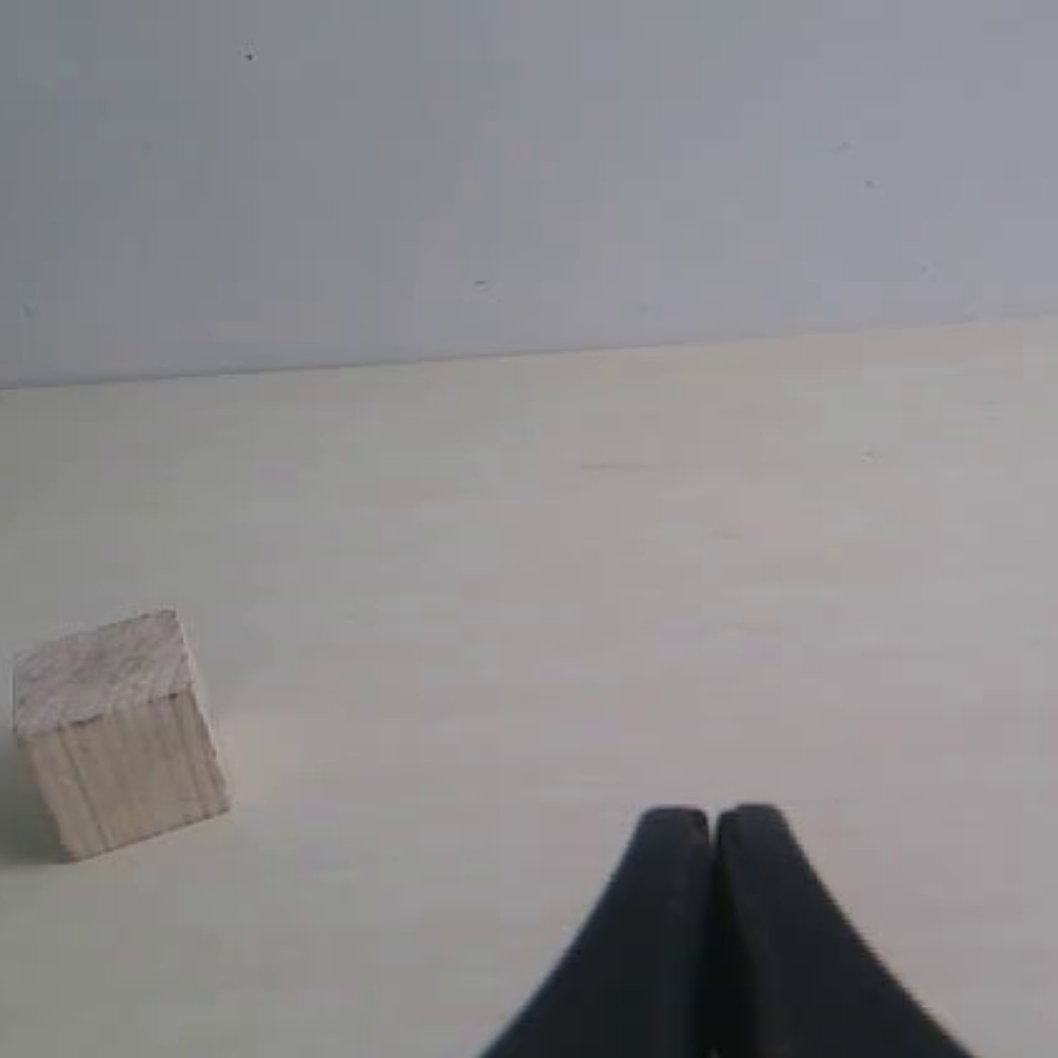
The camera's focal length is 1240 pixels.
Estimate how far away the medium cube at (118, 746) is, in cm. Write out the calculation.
Actual size ≈ 6.9 cm
Endpoints: (83, 631), (147, 837)
Apparent size = √((147 - 83)² + (837 - 631)²) = 216 px
Depth = focal length × actual size / apparent size = 1240 × 6.9 / 216 = 39.6 cm
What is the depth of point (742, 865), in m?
0.10
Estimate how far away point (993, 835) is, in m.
0.37
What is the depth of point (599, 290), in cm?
68.2
